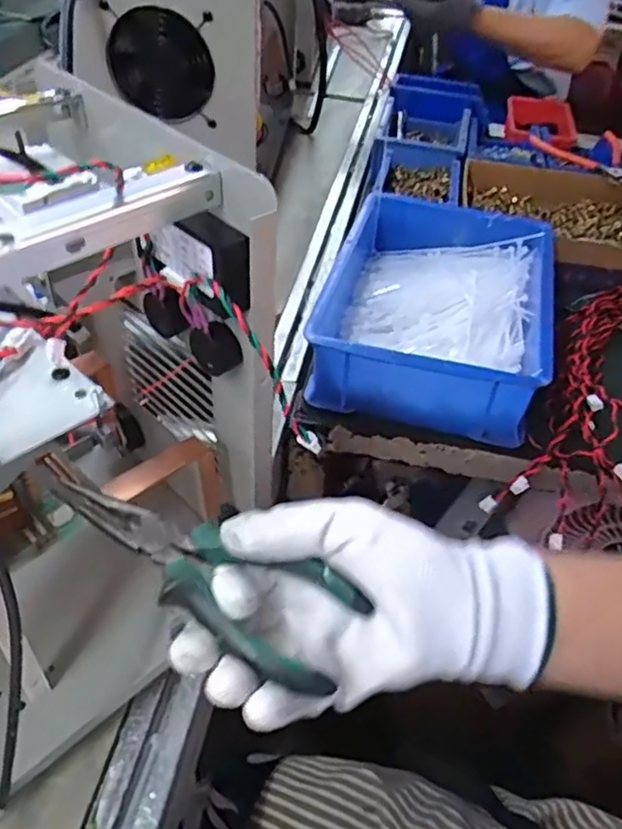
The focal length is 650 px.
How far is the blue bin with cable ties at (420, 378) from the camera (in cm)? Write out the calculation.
Opposite edges: (310, 316), (554, 367)
True span ≈ 25.1 cm
Apparent span = √((554 - 310)² + (367 - 316)²) = 249 px
Distance = focal length × true span / apparent span = 650 × 25.1 / 249 = 65.5 cm
